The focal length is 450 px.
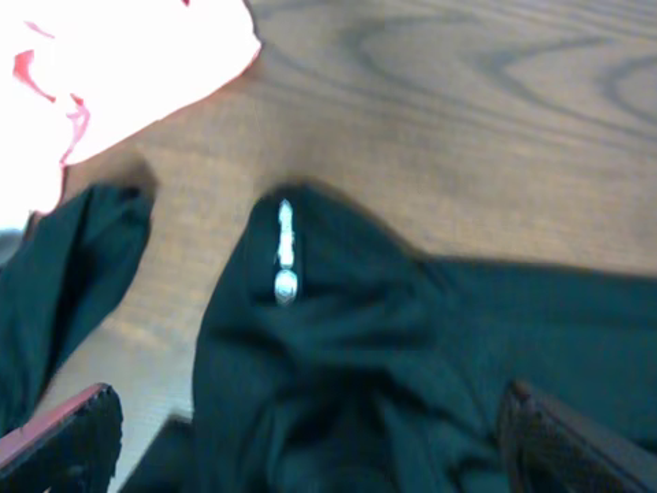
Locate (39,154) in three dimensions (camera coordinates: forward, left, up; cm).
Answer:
(29.3, 20.0, 6.4)

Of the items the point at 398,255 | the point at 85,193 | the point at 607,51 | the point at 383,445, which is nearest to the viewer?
the point at 85,193

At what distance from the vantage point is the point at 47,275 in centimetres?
24.0

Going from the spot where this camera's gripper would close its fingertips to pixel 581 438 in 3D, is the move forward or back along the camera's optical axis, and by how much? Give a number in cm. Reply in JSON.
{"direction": "back", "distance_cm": 2.5}

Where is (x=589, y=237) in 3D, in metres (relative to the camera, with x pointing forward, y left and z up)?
(0.337, -0.191, 0.006)

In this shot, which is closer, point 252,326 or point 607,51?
point 252,326

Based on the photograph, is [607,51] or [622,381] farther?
[607,51]

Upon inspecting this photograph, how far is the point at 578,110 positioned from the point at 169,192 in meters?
0.32

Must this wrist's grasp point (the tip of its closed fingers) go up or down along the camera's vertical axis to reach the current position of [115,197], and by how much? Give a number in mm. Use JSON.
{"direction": "up", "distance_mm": 64}

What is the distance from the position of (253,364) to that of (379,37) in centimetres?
26.3

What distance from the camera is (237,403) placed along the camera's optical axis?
0.905 feet

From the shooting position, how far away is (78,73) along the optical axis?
1.028 ft

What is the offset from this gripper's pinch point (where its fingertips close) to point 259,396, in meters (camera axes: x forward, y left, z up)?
(0.183, 0.037, -0.061)

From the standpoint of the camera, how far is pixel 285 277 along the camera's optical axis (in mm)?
302

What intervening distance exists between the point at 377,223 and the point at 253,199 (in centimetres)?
9.1

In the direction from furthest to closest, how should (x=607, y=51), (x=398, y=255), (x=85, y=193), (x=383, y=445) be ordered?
(x=607, y=51), (x=398, y=255), (x=383, y=445), (x=85, y=193)

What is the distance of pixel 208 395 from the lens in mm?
276

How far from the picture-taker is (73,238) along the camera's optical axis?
0.808 ft

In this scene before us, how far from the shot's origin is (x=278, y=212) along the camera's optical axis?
1.001ft

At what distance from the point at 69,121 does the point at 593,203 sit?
38.3cm

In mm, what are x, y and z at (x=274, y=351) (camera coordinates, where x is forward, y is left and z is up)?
(291, 36, -69)

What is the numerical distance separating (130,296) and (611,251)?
34.9 centimetres

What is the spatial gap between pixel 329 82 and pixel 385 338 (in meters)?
0.20

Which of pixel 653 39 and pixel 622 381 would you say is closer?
pixel 622 381

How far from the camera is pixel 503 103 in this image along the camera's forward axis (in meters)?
0.35

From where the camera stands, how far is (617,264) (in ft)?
1.10

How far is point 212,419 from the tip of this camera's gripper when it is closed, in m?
0.20
